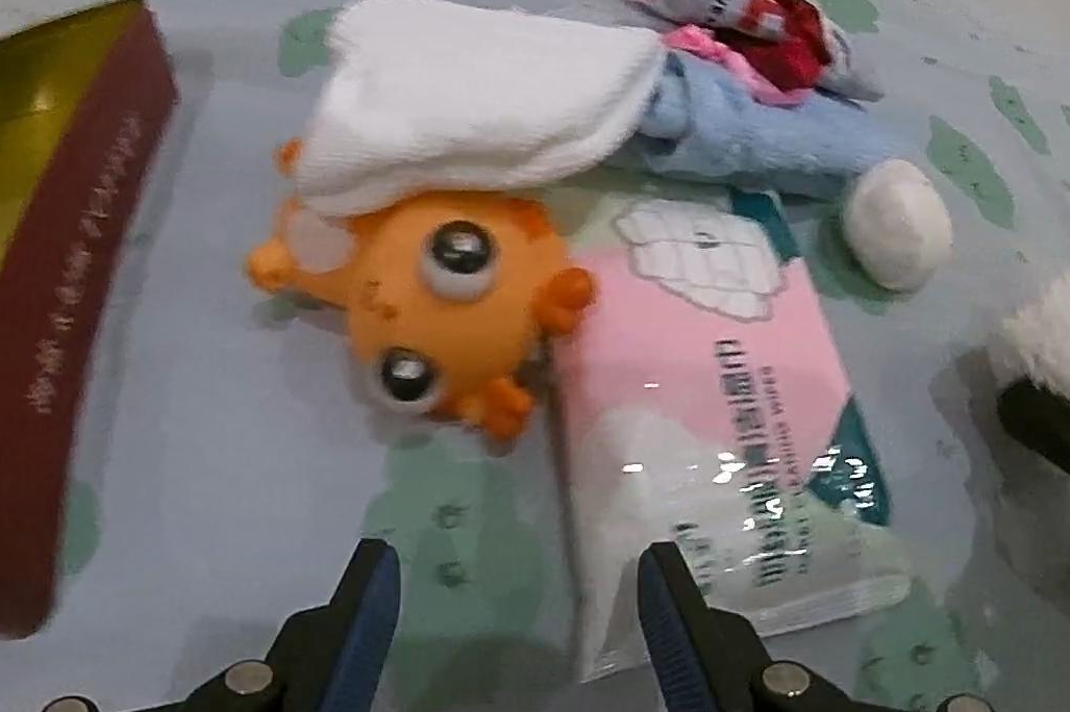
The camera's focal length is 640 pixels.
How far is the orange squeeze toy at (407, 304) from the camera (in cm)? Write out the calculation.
Physical size ≈ 4.5 cm
Edges: (371, 371), (469, 192)
Size in the image = √((469 - 371)² + (371 - 192)²) = 204 px
Depth = focal length × physical size / size in the image = 640 × 4.5 / 204 = 14.1 cm
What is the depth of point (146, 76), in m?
0.18
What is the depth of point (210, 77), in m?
0.22
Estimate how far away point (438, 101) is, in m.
0.12
